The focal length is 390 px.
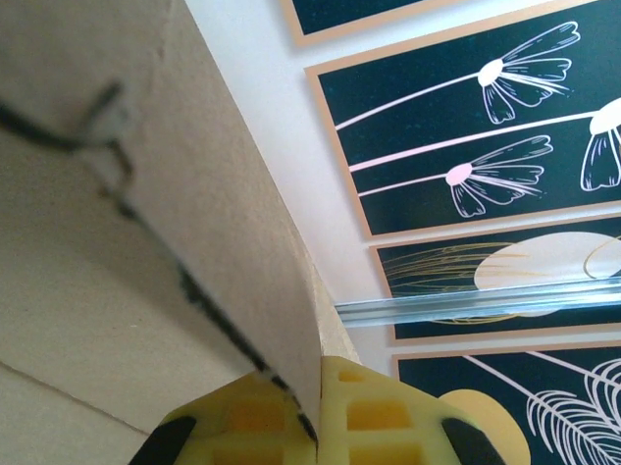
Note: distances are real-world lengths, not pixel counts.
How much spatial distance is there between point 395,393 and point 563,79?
17.08 inches

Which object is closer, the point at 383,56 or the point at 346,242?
the point at 383,56

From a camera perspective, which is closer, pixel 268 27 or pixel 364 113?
pixel 268 27

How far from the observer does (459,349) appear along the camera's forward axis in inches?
30.41

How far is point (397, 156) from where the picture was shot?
0.483 metres

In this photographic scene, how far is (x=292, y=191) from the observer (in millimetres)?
538

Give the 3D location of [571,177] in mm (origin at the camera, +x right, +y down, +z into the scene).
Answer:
(339, -72, 503)

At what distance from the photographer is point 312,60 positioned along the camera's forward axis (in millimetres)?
375

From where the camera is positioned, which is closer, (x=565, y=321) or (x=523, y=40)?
(x=523, y=40)

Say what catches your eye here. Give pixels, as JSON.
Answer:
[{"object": "cardboard", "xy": [142, 194]}]

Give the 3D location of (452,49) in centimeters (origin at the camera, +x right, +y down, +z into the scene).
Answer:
(13.3, -17.1, 36.3)

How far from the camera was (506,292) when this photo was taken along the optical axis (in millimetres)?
775

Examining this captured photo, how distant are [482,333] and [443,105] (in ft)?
1.750

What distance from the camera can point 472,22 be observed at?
0.342m

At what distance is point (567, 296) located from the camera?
753mm

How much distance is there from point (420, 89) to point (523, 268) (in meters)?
0.463

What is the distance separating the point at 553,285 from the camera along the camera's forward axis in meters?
0.752

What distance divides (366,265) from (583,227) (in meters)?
0.346
